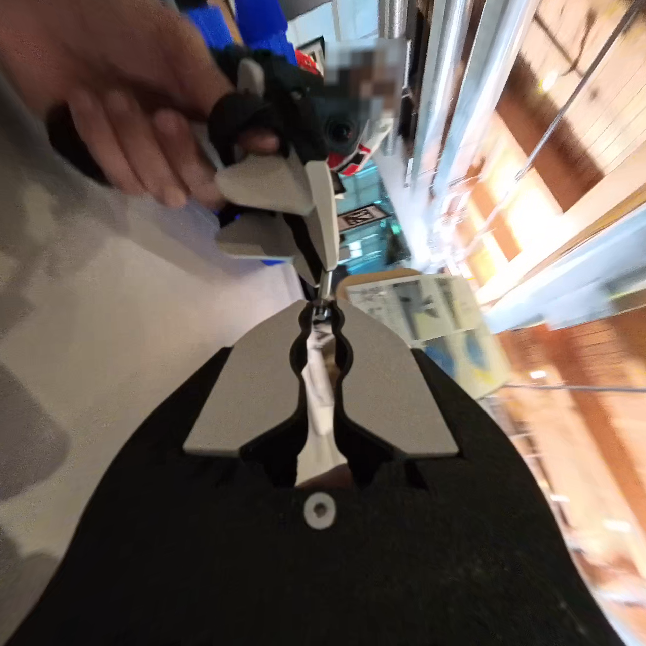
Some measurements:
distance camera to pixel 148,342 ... 0.18 meters
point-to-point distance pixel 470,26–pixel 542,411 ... 5.20 meters
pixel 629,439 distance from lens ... 3.12 meters
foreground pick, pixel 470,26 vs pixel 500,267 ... pixel 470,26
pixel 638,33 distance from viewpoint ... 1.80 meters
